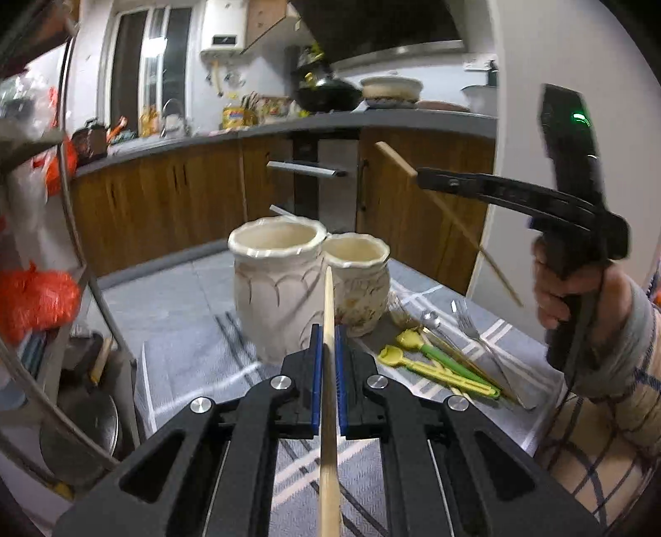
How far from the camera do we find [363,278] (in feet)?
0.820

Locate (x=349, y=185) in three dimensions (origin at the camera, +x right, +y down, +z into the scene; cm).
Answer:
(5.9, -25.3, 75.3)

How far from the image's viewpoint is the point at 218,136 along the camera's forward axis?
1277 millimetres

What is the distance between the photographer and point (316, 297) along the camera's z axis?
0.212 m

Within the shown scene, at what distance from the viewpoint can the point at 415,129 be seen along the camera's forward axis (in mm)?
508

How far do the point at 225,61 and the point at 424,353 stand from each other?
229.9 cm

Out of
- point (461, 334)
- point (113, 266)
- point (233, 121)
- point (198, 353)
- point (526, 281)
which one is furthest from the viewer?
point (233, 121)

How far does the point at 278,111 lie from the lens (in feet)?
5.264

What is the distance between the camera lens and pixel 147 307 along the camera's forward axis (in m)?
1.082

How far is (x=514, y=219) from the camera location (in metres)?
0.312

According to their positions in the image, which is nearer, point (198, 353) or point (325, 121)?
point (198, 353)

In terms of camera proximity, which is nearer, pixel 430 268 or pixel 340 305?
pixel 340 305

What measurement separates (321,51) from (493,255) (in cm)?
159.3

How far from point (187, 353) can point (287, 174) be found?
3.088ft

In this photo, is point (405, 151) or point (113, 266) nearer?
point (405, 151)

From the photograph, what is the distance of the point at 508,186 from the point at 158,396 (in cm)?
33.6

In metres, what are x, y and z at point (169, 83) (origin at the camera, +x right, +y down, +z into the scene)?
(-1.288, -1.501, 1.348)

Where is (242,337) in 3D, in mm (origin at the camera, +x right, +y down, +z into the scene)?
(-101, 80, 279)

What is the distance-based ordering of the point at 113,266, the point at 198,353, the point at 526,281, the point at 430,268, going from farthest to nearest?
the point at 113,266
the point at 430,268
the point at 526,281
the point at 198,353

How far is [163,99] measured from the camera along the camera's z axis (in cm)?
138.6

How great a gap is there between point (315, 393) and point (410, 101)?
98.7cm

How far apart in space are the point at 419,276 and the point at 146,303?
4.380 feet

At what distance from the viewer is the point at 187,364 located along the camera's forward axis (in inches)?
9.27
